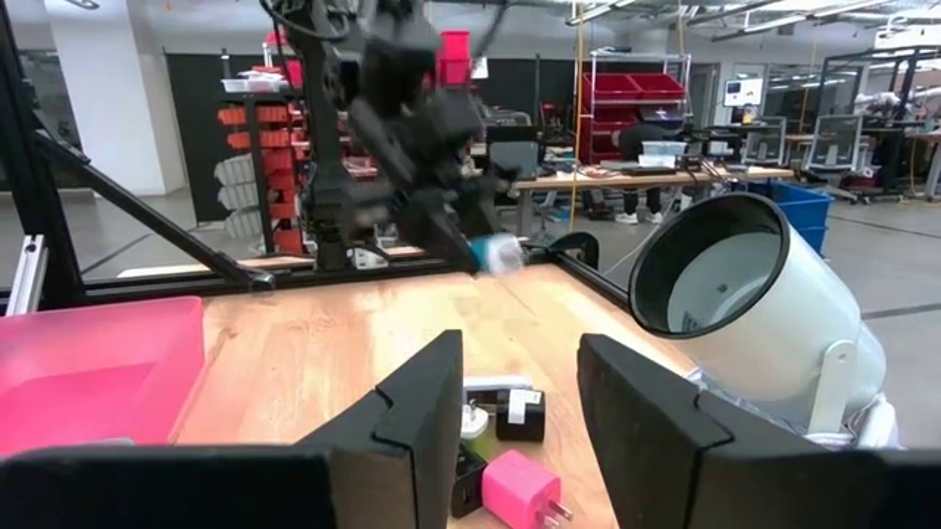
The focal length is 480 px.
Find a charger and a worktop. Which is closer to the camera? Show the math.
Charger: at (493, 254), depth: about 38.0 cm
Worktop: at (310, 353), depth: about 52.0 cm
Depths: 38.0 < 52.0
Closer: charger
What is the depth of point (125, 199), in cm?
62.2
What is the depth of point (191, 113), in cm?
356.6
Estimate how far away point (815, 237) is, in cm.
282.9
